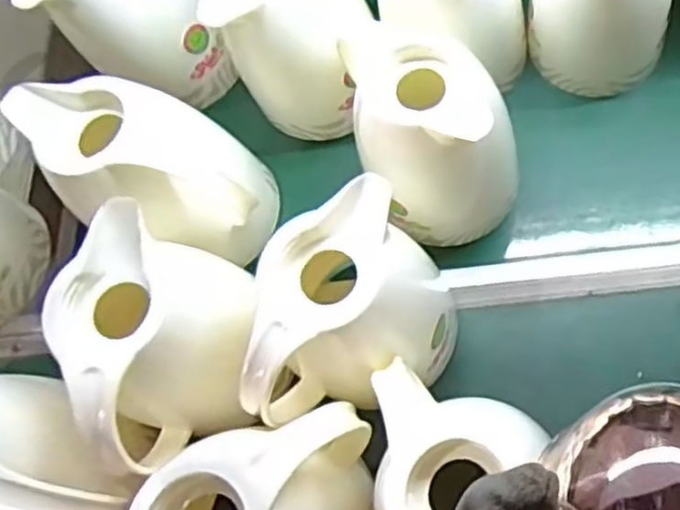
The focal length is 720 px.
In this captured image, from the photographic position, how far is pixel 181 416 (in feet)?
2.102

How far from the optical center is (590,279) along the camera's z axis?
0.645 m

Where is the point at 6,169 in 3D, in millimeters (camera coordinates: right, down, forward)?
(-330, -92, 850)

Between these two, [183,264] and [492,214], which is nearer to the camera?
[183,264]

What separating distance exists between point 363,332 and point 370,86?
0.203 metres

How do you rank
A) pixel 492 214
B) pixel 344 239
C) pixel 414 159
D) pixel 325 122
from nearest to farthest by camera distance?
1. pixel 344 239
2. pixel 414 159
3. pixel 492 214
4. pixel 325 122

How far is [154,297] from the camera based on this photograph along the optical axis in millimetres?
543

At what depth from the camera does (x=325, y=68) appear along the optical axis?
0.693 metres

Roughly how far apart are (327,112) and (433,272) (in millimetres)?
213

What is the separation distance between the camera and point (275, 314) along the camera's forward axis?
512 mm

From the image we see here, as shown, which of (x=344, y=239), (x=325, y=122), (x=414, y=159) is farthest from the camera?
(x=325, y=122)

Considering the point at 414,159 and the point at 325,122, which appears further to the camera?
the point at 325,122

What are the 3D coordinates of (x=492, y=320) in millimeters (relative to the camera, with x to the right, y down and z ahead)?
(148, 62, 668)

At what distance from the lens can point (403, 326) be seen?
554 millimetres

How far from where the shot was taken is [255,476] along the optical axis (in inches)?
18.89

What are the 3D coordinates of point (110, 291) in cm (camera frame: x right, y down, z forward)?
(-15.8, 2.5, 58.3)

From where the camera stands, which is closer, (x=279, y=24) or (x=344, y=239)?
(x=344, y=239)

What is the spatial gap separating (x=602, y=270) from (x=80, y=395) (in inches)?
17.03

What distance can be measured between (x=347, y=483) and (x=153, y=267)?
8.62 inches

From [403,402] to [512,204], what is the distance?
0.930 feet

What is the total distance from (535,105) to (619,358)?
29.1cm

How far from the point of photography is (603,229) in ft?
2.172

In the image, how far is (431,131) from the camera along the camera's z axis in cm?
55.0
